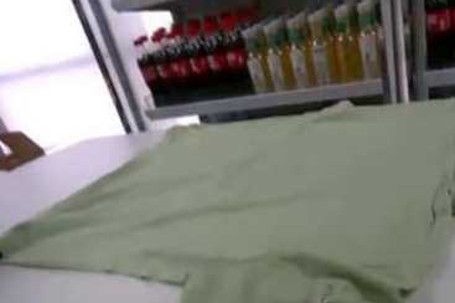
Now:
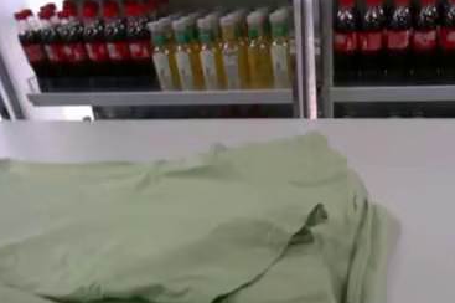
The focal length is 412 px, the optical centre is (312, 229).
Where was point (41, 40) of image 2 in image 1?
[154, 61]
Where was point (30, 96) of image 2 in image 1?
[147, 112]
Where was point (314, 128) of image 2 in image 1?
[400, 114]
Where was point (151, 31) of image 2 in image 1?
[245, 39]
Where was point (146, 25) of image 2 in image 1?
[240, 33]
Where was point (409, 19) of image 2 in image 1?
out of view
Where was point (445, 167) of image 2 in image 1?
out of view
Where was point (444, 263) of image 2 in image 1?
out of view
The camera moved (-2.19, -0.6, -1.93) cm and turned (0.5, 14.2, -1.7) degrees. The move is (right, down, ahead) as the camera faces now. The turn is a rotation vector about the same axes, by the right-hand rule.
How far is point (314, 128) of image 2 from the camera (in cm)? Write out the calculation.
Same point in image 1: (400, 114)
Lens distortion: small
Corrected for the turn = (400, 114) rotated by (-0.5, -14.2, 1.7) degrees = (300, 121)
Parallax in x = 300 - 314 = -14 px
Pixels from centre = 300 - 312 = -12 px
Depth = (focal length * move right - pixels from centre * move ahead) / parallax = (412 * (-2.19) - (-12) * (-1.93)) / (-14) = (-902.28 - 23.16) / (-14) = -925.44 / (-14) = 66.1 cm
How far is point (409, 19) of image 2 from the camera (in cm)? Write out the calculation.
Same point in image 1: out of view, so can't triangulate
Depth by eye ~ 109.5 cm
